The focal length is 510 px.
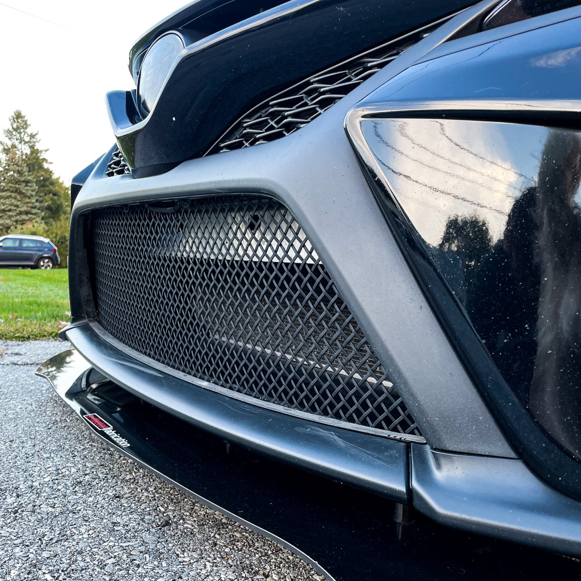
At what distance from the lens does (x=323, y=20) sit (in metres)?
1.04

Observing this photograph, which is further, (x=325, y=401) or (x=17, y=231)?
(x=17, y=231)

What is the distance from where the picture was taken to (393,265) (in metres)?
0.87

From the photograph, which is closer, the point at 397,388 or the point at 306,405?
the point at 397,388

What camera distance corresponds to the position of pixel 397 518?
982mm

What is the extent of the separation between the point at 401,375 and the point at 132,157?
1.01 metres

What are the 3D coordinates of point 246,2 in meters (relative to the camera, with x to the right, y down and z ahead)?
(-0.11, -0.73, 1.29)

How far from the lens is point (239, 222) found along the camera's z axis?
4.06ft

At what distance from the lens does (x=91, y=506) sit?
136cm

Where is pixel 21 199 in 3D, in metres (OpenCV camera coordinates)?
(-19.52, -6.60, 36.78)

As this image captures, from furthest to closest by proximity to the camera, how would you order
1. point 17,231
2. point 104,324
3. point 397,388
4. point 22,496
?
1. point 17,231
2. point 104,324
3. point 22,496
4. point 397,388

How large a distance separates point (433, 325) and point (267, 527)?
20.9 inches

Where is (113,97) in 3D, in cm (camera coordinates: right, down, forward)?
(-61, -67, 174)

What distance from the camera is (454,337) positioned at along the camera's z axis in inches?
32.3

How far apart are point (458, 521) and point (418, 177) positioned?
0.55m

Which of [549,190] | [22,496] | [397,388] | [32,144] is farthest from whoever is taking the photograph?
[32,144]

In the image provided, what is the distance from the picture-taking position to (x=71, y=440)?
1844mm

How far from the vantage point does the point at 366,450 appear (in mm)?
933

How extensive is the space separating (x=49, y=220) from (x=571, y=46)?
43187 millimetres

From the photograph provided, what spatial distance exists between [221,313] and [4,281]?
1100cm

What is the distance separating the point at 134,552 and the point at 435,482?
2.44ft

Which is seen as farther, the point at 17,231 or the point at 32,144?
the point at 32,144

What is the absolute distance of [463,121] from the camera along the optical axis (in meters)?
0.79
